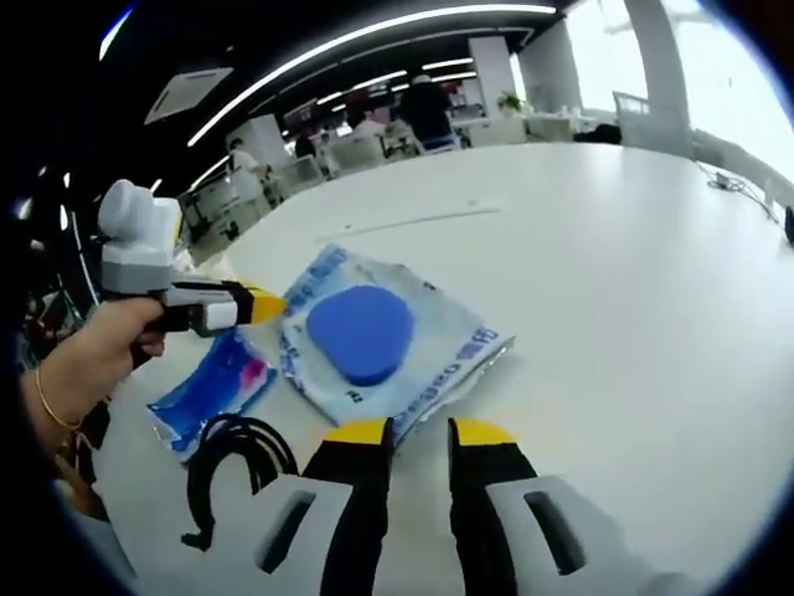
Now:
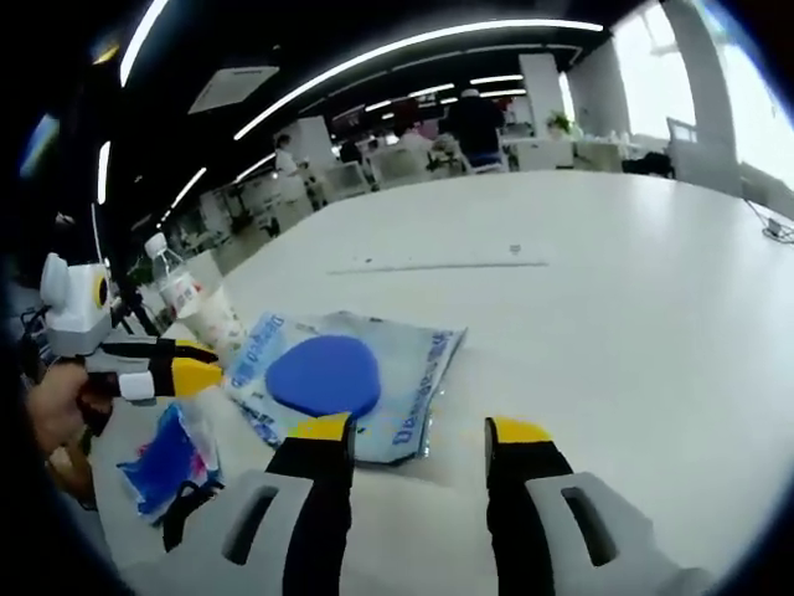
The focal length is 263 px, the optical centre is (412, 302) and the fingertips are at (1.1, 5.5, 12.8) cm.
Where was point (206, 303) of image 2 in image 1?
[214, 269]
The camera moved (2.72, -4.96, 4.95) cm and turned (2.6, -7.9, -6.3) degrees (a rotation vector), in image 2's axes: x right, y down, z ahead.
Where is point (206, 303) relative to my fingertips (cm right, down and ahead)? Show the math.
Same point in image 1: (214, 269)
Lens distortion: too large to triangulate
Estimated depth: about 19.9 cm
Right of the camera: about -20.2 cm
Down from the camera: about 0.1 cm
From the fingertips = (right, down, depth) - fingertips = (-20.2, 0.1, 19.9) - (1.1, 5.5, 12.8) = (-21.3, -5.4, 7.1) cm
If I closed now, would that point be between the fingertips? no
